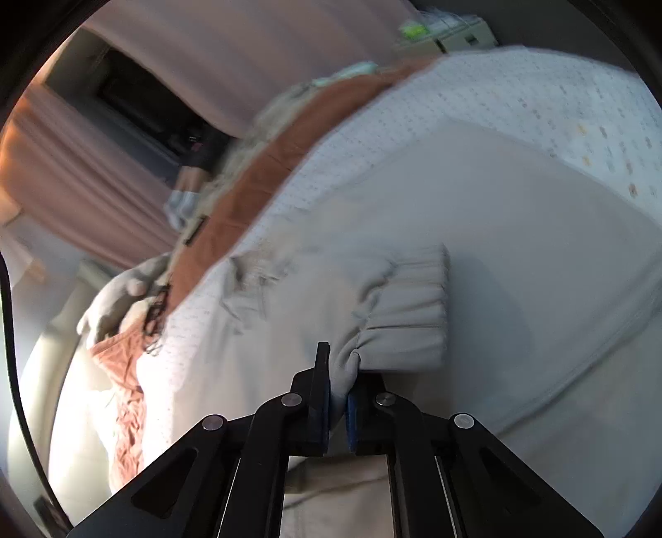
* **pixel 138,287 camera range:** 82 cm
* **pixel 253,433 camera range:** 6 cm
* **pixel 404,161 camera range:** 26 cm
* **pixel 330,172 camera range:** 37 cm
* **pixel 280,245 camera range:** 36 cm
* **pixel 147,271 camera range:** 92 cm
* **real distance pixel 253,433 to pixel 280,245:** 32 cm
